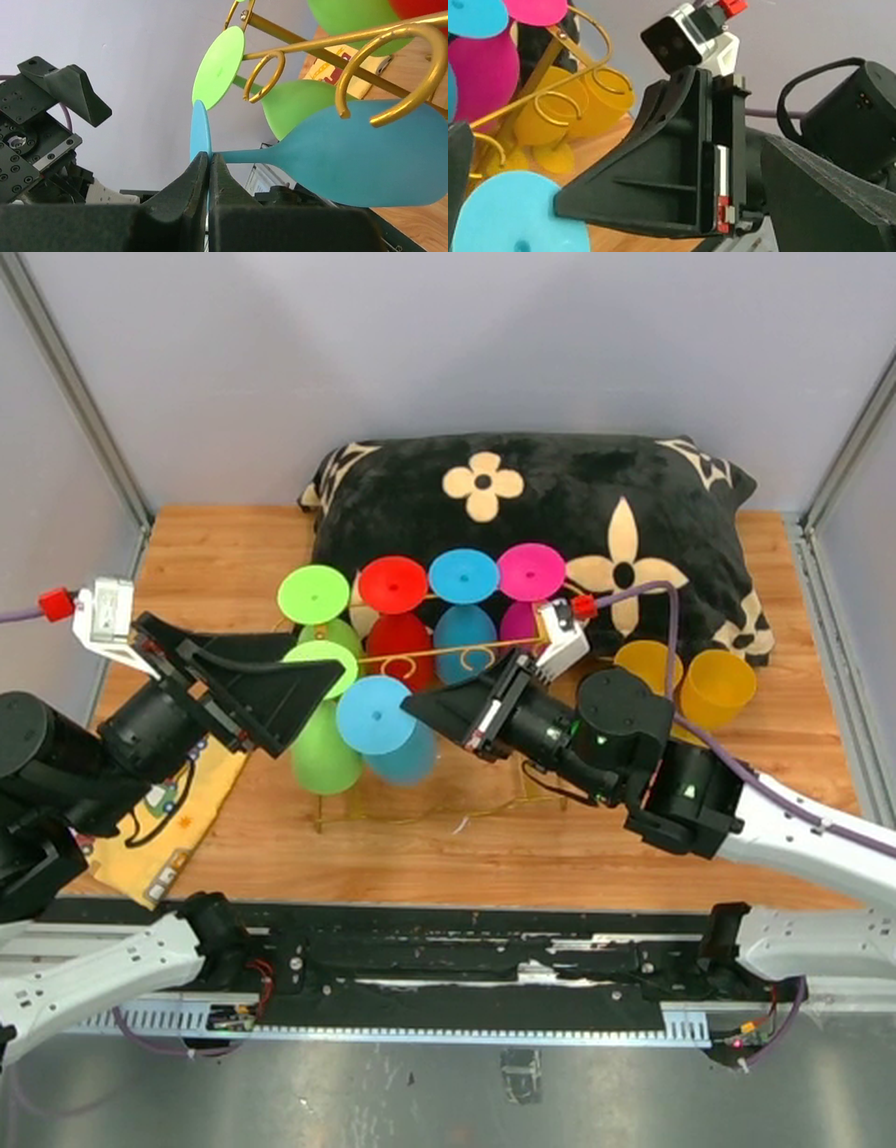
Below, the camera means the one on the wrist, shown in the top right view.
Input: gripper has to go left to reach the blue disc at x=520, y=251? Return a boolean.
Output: true
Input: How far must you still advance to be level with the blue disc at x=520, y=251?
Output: Approx. 7 millimeters.
